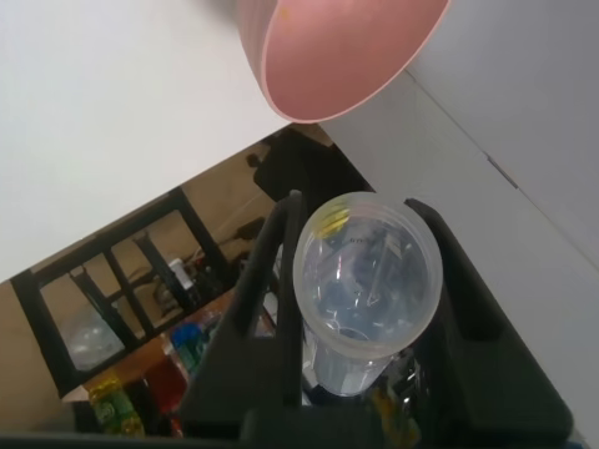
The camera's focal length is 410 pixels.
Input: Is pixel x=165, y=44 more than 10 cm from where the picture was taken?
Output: Yes.
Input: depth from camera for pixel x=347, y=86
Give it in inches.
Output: Depth: 12.0 in.
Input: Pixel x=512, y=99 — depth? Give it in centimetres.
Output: About 34.8 cm.
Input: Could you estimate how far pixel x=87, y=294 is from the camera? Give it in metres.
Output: 0.836 m or so.
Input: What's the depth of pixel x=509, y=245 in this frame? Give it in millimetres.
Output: About 462 mm.
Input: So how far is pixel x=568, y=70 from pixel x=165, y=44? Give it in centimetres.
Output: Roughly 28.5 cm in a straight line.
